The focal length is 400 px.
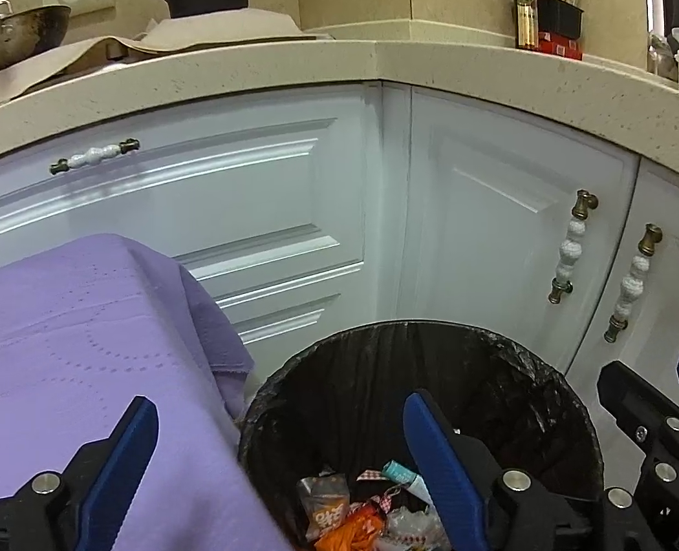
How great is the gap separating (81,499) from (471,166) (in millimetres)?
491

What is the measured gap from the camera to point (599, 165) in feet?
0.97

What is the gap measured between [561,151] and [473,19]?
19.42 inches

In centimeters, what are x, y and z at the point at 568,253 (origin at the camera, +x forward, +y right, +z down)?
(32.4, 21.4, -2.3)

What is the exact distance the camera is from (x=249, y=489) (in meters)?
0.16

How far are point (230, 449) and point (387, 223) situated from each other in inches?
21.24

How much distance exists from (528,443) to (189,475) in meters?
0.30

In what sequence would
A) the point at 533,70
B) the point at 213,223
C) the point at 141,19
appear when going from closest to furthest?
the point at 533,70
the point at 213,223
the point at 141,19

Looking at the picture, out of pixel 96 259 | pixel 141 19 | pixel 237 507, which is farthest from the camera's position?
pixel 141 19

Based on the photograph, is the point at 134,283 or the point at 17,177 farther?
the point at 17,177

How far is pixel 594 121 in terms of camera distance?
26.5 cm

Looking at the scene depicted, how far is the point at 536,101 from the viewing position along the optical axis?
315mm

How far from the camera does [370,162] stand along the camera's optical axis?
2.022 feet

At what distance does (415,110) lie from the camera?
1.707 ft

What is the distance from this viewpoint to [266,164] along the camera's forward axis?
21.11 inches

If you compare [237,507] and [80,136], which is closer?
[237,507]

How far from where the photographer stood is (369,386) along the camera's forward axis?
360 millimetres

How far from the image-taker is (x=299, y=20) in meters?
0.94

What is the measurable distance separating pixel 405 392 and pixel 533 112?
0.970ft

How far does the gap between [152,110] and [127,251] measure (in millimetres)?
197

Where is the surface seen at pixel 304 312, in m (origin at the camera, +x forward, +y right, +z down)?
(0.708, -0.062, 0.067)

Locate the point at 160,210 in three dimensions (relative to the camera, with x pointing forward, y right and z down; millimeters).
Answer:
(494, -240, -91)

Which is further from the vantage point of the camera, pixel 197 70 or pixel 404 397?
pixel 197 70
